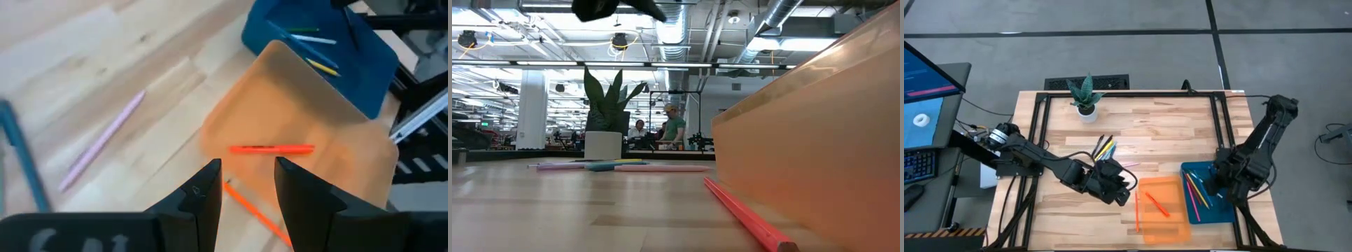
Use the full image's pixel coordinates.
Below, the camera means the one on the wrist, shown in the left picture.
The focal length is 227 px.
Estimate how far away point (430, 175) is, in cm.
54.7
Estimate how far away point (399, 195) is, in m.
1.532
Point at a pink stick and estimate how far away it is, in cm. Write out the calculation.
Position in the image: (101, 140)
Edge pixels: (59, 189), (144, 91)
Size in the image = sqrt((144 - 59)^2 + (189 - 91)^2) = 130 px
Real size ≈ 14.3 cm
Distance from the camera = focal length * real size / size in the image = 227 * 14.3 / 130 = 25.0 cm
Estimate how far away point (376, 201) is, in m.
0.322
